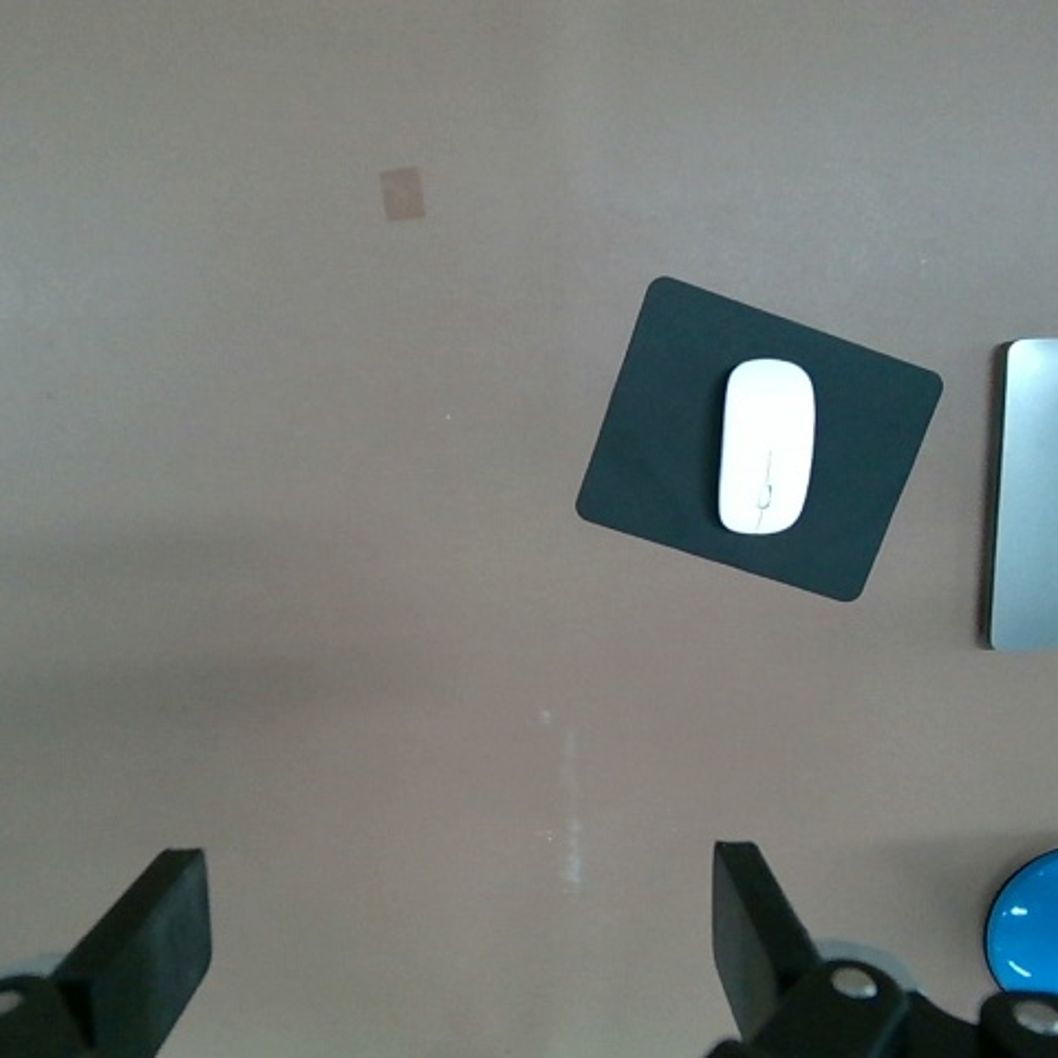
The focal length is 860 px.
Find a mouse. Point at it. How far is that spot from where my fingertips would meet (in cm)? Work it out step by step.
Where the fingertips would meet: pixel (464, 861), depth ≈ 16.4 cm
Mouse: pixel (770, 448), depth ≈ 55.0 cm
Ahead = object depth − fingertip depth = 55.0 − 16.4 = 38.6 cm
Right of the fingertips ≈ 17.3 cm
Down from the fingertips ≈ -12.0 cm
Straight-line distance = √(ahead² + right² + down²) = √(38.6² + 17.3² + (-12.0)²) = 44.0 cm
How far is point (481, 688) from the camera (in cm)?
58.6
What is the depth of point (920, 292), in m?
0.551
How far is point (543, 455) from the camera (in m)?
0.558
